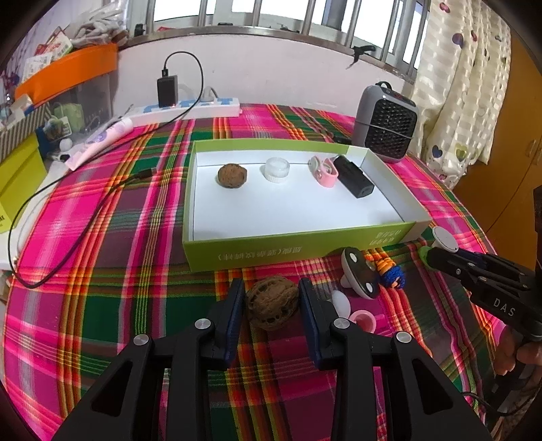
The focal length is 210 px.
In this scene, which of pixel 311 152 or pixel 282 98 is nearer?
pixel 311 152

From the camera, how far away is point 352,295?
5.91 inches

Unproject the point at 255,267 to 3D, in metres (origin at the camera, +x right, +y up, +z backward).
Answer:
(-0.012, -0.028, -0.155)

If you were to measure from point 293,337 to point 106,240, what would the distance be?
180 mm

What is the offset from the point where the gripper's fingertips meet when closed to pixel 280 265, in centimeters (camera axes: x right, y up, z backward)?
(0.8, 0.8, -2.9)

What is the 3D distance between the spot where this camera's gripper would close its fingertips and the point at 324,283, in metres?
0.049

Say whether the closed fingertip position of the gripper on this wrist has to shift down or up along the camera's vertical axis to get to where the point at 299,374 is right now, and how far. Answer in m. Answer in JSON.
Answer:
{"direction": "down", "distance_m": 0.056}

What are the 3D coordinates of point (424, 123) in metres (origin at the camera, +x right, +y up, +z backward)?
(0.558, 0.391, -0.531)

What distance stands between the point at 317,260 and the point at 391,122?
0.275 m

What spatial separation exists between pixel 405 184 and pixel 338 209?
0.180 m

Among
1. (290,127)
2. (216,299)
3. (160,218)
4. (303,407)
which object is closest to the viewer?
(303,407)

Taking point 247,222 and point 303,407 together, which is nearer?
point 303,407

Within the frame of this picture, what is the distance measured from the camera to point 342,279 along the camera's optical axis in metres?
0.153

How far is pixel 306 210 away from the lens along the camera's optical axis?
0.680 ft

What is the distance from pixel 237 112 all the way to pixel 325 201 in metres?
0.280

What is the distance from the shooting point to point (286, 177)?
231 mm

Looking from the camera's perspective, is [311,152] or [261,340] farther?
[311,152]

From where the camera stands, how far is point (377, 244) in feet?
0.585

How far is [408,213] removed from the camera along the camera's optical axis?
211 mm

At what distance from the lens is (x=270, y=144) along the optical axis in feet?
0.764

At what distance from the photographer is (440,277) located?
17.2 centimetres

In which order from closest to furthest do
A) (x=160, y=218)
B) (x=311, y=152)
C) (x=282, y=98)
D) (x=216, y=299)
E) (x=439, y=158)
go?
(x=216, y=299), (x=160, y=218), (x=311, y=152), (x=282, y=98), (x=439, y=158)

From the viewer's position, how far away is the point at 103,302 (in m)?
0.114

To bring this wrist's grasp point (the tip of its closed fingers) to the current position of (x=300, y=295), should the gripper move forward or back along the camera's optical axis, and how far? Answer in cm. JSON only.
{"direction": "back", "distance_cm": 2.6}

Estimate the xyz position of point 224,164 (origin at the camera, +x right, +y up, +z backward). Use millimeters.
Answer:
(-56, 80, -237)

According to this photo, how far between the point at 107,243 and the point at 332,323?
190 mm

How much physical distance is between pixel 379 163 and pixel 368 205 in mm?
73
